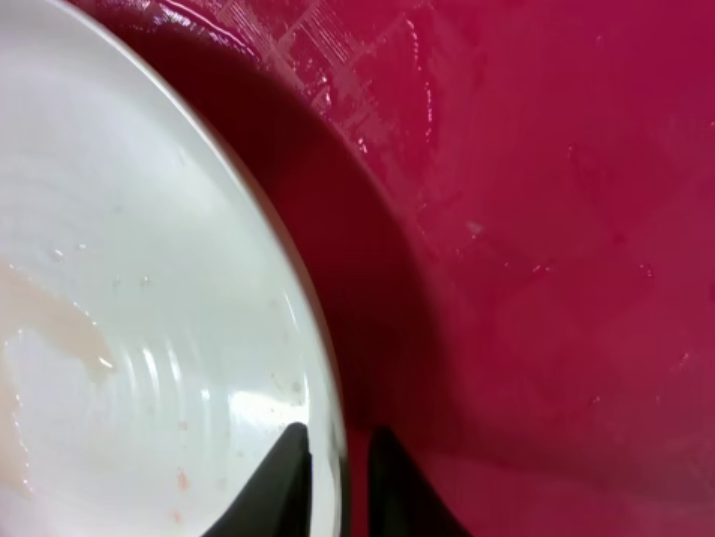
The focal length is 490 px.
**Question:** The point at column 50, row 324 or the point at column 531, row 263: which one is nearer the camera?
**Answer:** the point at column 531, row 263

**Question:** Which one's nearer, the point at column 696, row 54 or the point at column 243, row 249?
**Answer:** the point at column 696, row 54

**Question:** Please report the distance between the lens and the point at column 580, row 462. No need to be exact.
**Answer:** 9 cm

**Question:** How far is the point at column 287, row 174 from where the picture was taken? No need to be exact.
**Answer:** 9 cm

